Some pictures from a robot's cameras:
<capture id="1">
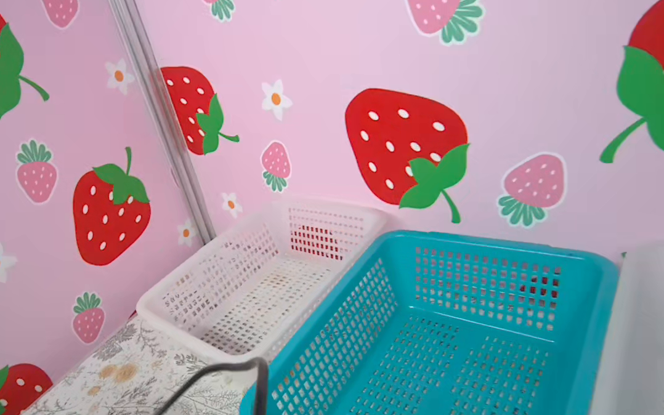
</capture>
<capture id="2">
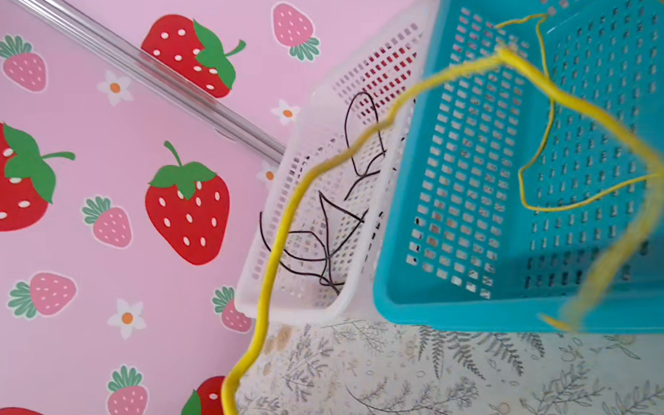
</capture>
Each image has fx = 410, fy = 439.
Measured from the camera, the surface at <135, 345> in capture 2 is 63.1 centimetres away.
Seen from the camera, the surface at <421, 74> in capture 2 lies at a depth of 41.9 centimetres.
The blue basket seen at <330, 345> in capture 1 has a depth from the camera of 49.2 centimetres.
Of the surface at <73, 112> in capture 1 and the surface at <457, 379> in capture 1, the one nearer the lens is the surface at <457, 379> in capture 1.
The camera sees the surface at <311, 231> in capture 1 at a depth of 76.5 centimetres.
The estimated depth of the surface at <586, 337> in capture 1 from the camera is 40.5 centimetres.
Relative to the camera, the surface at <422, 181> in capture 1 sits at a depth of 64.9 centimetres.
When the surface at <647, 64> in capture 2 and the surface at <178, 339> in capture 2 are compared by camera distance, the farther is the surface at <178, 339> in capture 2.
